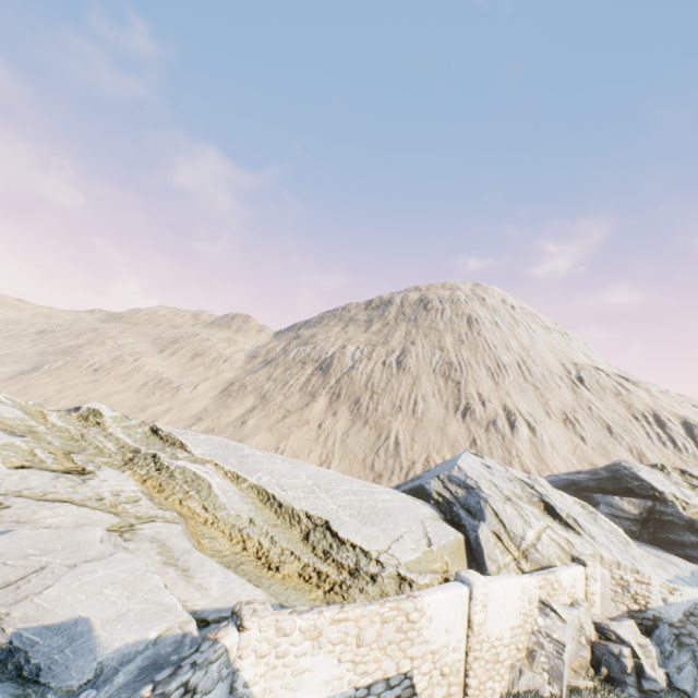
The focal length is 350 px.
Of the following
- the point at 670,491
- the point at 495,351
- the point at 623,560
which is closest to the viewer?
the point at 623,560

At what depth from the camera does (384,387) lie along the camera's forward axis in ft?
181

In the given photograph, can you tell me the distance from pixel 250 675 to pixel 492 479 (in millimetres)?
15524

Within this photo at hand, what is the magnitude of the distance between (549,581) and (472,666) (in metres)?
4.25

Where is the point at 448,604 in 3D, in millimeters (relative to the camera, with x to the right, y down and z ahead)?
(2616, 6704, 9148)

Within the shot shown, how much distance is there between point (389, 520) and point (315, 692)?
6.94 m

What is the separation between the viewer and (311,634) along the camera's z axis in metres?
7.11

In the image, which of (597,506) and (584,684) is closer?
(584,684)

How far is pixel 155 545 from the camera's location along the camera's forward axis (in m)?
8.80

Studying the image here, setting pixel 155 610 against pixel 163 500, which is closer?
pixel 155 610

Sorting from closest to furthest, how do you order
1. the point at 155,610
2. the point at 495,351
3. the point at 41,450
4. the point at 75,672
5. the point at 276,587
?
the point at 75,672
the point at 155,610
the point at 276,587
the point at 41,450
the point at 495,351

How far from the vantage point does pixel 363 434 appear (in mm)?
46062

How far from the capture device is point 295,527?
11992mm

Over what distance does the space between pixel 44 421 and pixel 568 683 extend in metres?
19.3

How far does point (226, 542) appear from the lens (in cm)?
1072

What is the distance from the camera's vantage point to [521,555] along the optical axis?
45.4ft

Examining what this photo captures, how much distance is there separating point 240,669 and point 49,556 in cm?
407

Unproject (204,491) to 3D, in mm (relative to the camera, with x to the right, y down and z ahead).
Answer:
(-4826, 4754, 11656)

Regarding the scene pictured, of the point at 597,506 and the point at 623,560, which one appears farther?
the point at 597,506

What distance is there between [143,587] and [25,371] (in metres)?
83.9

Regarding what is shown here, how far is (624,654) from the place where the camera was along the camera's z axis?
435 inches

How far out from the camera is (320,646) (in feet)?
23.6

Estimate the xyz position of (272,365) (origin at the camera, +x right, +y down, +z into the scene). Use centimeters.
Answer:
(-1533, 337, 6956)
